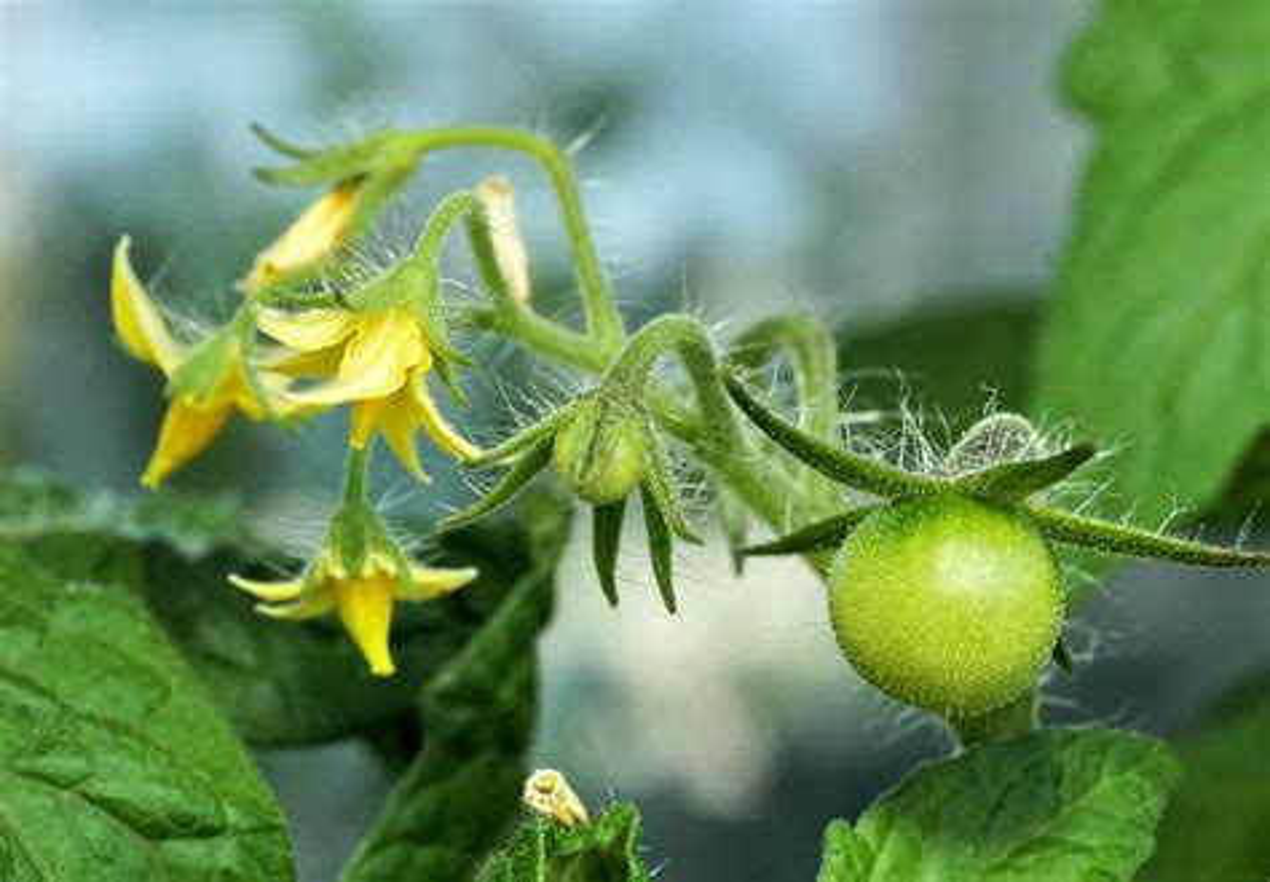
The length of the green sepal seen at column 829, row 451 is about 1.5 cm.
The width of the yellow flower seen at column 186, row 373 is 1.5 cm.
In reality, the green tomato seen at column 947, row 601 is 1.5 cm wide.
